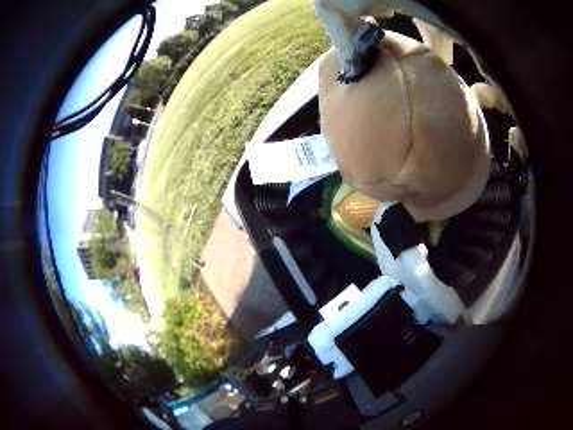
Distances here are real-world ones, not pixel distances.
Straight-line distance, the point at (271, 205) to the point at (292, 301): 0.143m.
Looking at the point at (208, 156) and the point at (271, 205), the camera sits closer to the point at (271, 205).
The range from the camera to the point at (237, 110) is 1.190m.
The point at (174, 287) lies at roughly 2.364m from the camera.
